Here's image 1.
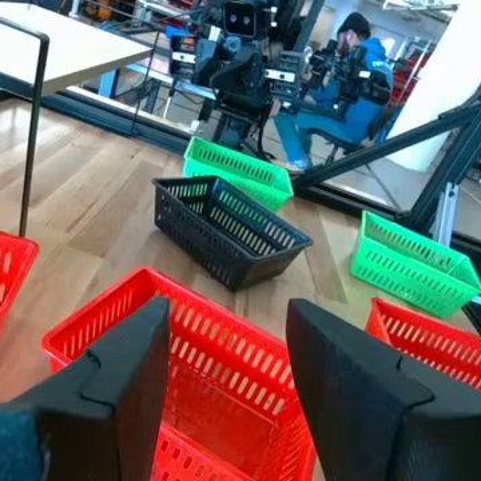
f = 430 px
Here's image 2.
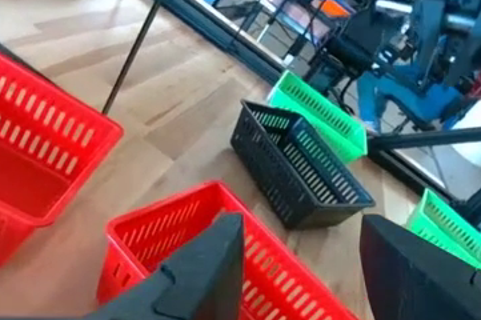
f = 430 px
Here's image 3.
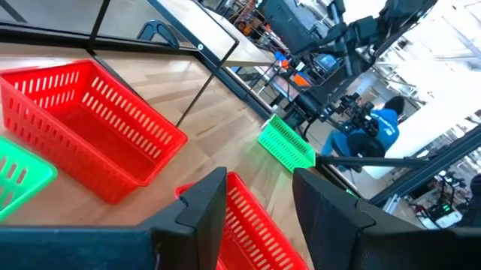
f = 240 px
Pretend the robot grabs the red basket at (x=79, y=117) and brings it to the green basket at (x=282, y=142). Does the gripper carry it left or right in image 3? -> Right
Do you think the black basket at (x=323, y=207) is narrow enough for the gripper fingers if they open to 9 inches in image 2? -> Yes
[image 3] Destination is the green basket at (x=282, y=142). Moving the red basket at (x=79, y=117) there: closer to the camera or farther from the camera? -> Farther
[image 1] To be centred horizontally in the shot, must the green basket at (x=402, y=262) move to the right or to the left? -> Left
